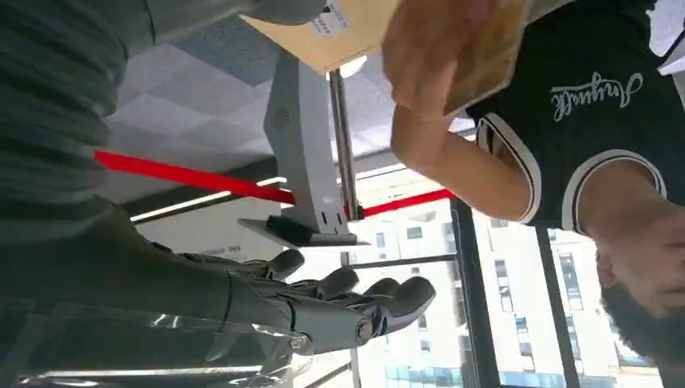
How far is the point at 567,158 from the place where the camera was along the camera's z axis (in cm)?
65.3

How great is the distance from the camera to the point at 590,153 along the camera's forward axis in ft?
2.113

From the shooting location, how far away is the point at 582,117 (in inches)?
25.83

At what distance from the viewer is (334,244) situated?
4.105 feet

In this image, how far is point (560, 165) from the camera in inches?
25.80

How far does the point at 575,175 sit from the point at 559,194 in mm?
43

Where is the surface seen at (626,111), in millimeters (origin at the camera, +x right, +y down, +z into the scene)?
(534, -159, 651)

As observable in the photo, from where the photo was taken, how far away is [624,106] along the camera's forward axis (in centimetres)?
65.4

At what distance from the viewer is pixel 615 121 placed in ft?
2.126

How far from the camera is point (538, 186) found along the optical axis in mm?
656

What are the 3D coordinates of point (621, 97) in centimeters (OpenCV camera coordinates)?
(53.0, -18.9, 65.8)
